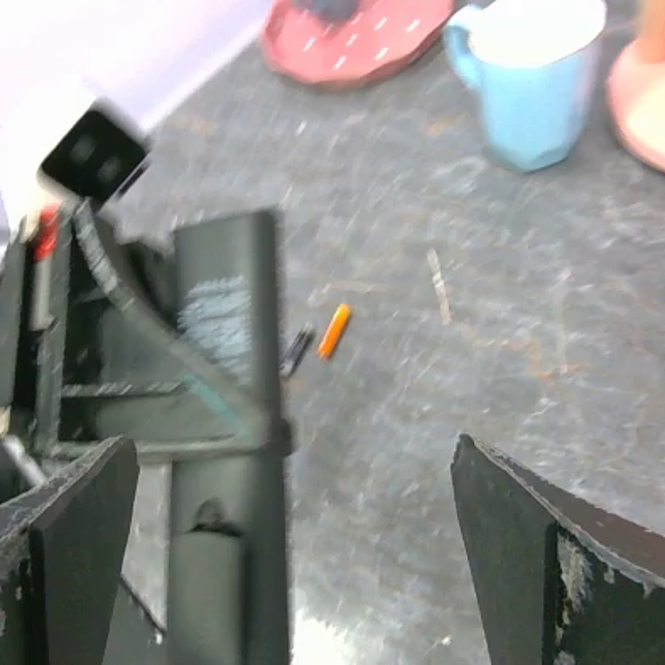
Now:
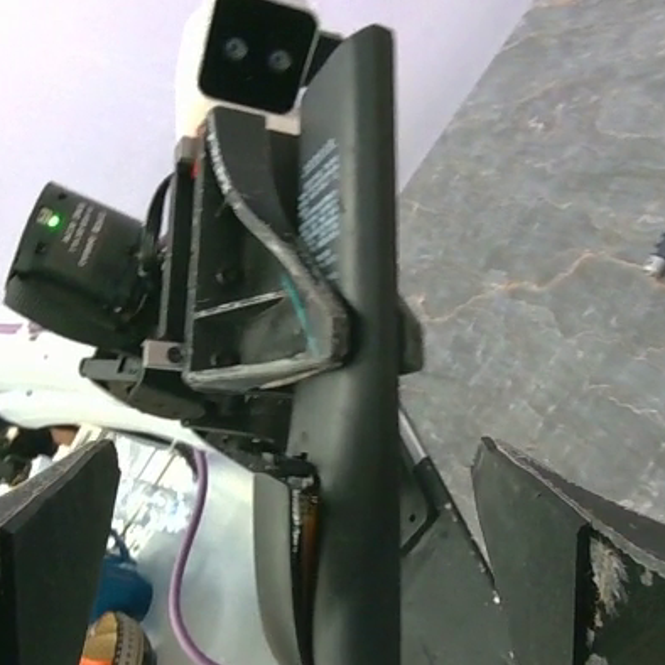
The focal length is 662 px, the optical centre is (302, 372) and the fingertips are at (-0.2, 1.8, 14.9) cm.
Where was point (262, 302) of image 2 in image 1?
[161, 392]
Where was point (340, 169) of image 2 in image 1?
[248, 303]
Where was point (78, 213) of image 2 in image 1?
out of view
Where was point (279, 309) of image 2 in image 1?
[176, 399]
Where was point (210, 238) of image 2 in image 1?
[71, 322]
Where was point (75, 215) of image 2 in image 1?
out of view
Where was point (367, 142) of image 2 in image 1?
[263, 289]
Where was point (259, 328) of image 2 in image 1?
[132, 411]
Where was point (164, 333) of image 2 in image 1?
[11, 401]
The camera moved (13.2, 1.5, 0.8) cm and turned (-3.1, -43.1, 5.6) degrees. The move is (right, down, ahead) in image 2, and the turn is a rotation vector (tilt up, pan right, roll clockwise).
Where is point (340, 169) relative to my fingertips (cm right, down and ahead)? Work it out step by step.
Match in image 1: (248, 303)
Lens distortion: small
Corrected for the turn = (248, 303) rotated by (3.1, 43.1, -5.6) degrees = (816, 218)
Shift in x = 816 - 340 = 476 px
Pixels from centre = 816 - 302 = 514 px
Depth = (focal length · move right - pixels from centre · move ahead) / shift = (662 · 13.2 - 514 · 0.8) / 476 = (8738.4 - 411.2) / 476 = 8327.2 / 476 = 17.5 cm
Right of the camera = (x - centre x) · depth / focal length = (340 - 302) · 17.5 / 662 = 1.0 cm
Down from the camera = (y - centre y) · depth / focal length = (169 - 372) · 17.5 / 662 = -5.4 cm
From the fingertips = (right, down, depth) - fingertips = (1.0, -5.4, 17.5) - (-0.2, 1.8, 14.9) = (1.2, -7.2, 2.6) cm
Would closing now pinch that exact spot? no
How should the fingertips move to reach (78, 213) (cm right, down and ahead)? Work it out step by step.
Match in image 1: out of view, so can't triangulate
Estimated depth ≈ 29.3 cm
Right of the camera = (x - centre x) · depth / focal length = (78 - 302) · 29.3 / 662 = -9.9 cm
Down from the camera = (y - centre y) · depth / focal length = (213 - 372) · 29.3 / 662 = -7.0 cm
From the fingertips = (right, down, depth) - fingertips = (-9.9, -7.0, 29.3) - (-0.2, 1.8, 14.9) = (-9.7, -8.8, 14.4) cm
Would closing now pinch that exact spot? no
